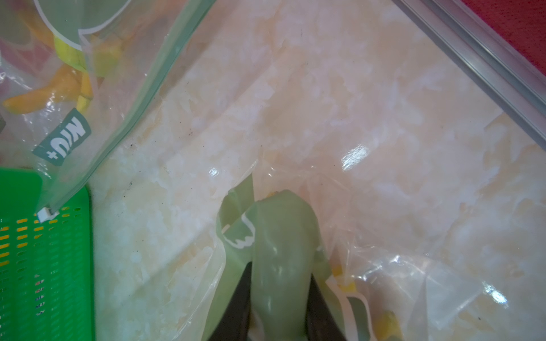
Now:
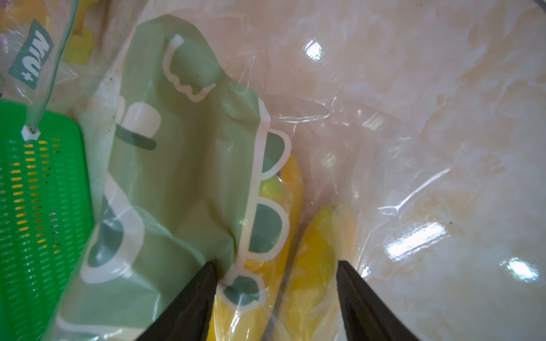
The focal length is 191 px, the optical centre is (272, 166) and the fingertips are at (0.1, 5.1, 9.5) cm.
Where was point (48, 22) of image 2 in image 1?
[88, 109]
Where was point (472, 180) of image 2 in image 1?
[495, 280]
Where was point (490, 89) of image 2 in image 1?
[504, 203]
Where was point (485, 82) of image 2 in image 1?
[499, 197]
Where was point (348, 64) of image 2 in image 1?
[380, 166]
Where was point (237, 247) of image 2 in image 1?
out of view
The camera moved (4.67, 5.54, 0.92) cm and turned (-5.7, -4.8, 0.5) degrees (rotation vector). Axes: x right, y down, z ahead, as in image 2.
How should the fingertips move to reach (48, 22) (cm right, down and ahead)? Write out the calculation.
Same point in image 1: (88, 109)
Lens distortion: small, but non-square pixels can throw off triangulation
Estimated depth ≈ 16.3 cm
Right of the camera ≈ -19.1 cm
Down from the camera ≈ -11.4 cm
From the fingertips = (right, down, depth) - fingertips = (-19.1, -11.4, 16.3) - (0.1, 5.1, 9.5) = (-19.2, -16.5, 6.8) cm
Would closing now pinch that exact spot? no
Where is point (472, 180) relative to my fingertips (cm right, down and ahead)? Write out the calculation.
Same point in image 1: (495, 280)
Lens distortion: small, but non-square pixels can throw off triangulation
Estimated depth ≈ 12.5 cm
Right of the camera = (x - centre x) × depth / focal length = (472 - 272) × 12.5 / 191 = 13.1 cm
Down from the camera = (y - centre y) × depth / focal length = (180 - 166) × 12.5 / 191 = 0.9 cm
From the fingertips = (right, down, depth) - fingertips = (13.1, 0.9, 12.5) - (0.1, 5.1, 9.5) = (13.0, -4.2, 3.0) cm
Would closing now pinch that exact spot? no
